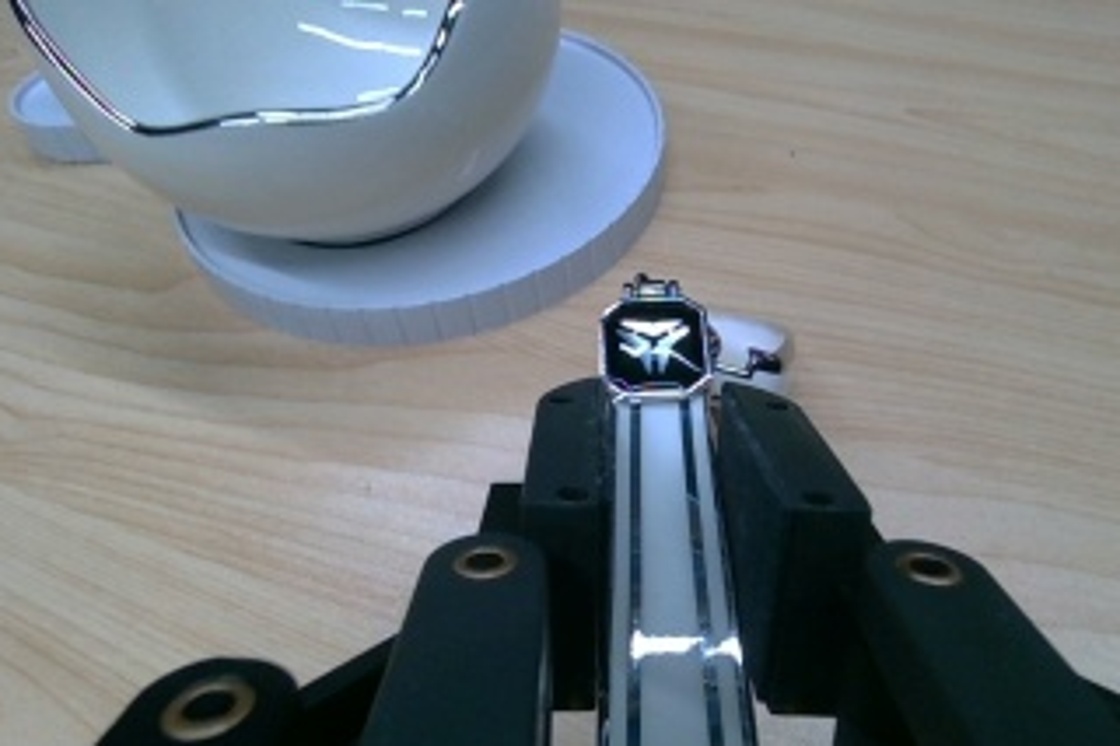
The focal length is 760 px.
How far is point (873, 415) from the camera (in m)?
0.199
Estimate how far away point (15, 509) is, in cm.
19.6
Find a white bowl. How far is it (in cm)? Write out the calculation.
Location: (309, 117)
Edge pixels: (75, 120), (526, 120)
Apparent size = 526 - 75 = 451 px
True size ~ 10.9 cm
Distance = focal length * true size / apparent size = 760 * 10.9 / 451 = 18.4 cm
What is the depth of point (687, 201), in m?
0.254
